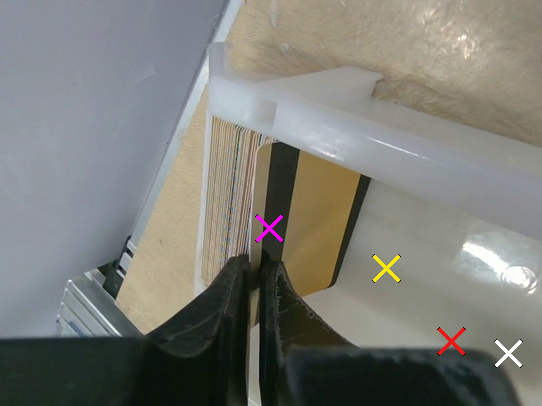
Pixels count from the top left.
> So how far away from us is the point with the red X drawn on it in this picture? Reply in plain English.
Seen from the camera, the point with the red X drawn on it lies at a depth of 6.7 in.
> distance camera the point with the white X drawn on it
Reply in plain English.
Seen from the camera, the point with the white X drawn on it lies at a depth of 6.3 in.
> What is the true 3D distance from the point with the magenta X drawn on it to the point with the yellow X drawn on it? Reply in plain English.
Straight-line distance, the point with the magenta X drawn on it to the point with the yellow X drawn on it: 2.9 in.
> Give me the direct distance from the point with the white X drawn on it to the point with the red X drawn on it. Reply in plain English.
A string stretched from the point with the white X drawn on it to the point with the red X drawn on it would measure 0.9 in.
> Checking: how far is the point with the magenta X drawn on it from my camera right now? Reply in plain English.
The distance between the camera and the point with the magenta X drawn on it comes out to 5.3 in.
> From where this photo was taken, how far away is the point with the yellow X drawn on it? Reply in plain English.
The photo places the point with the yellow X drawn on it at a depth of 6.9 in.
